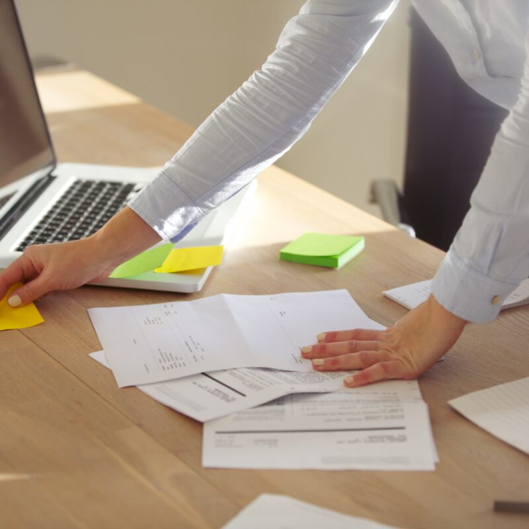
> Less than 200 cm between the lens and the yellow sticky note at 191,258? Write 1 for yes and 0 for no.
1
